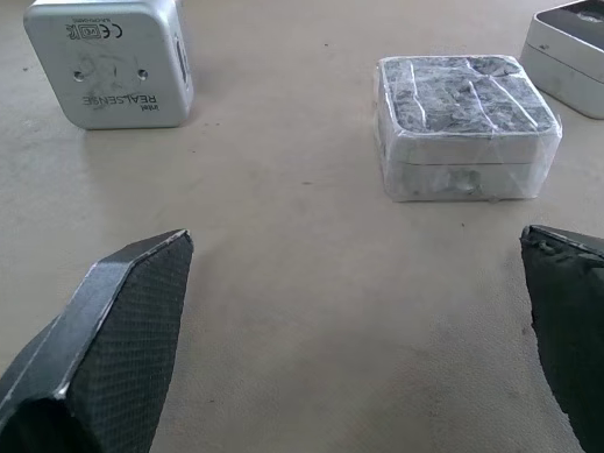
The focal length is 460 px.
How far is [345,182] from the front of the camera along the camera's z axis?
138mm

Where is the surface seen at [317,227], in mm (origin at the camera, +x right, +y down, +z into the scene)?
(4, 0, 125)

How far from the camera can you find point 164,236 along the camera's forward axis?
3.67 inches

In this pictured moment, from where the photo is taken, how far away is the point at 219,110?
167 mm

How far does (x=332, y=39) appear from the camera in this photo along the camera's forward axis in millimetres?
207

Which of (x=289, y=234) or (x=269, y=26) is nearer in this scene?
(x=289, y=234)

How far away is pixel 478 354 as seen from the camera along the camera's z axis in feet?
0.318

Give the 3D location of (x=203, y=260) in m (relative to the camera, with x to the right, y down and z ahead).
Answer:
(-0.025, 0.008, 0.118)

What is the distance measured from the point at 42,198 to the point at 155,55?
0.181 feet

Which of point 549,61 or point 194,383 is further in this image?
point 549,61

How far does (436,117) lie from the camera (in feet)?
0.394

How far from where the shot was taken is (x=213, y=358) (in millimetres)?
99

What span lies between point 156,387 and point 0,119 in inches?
5.33

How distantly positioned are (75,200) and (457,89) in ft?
0.378

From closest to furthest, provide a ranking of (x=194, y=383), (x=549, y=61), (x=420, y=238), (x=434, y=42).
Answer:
(x=194, y=383) < (x=420, y=238) < (x=549, y=61) < (x=434, y=42)

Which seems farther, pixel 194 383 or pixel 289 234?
pixel 289 234

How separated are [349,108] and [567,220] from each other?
8.1cm

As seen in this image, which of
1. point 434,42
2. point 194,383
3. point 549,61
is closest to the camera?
point 194,383

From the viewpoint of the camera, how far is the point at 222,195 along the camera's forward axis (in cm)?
13.5

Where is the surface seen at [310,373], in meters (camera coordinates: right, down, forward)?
(0.002, 0.030, 0.096)

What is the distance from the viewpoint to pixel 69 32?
0.449ft

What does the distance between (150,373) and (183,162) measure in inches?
3.29

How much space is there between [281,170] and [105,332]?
87 millimetres
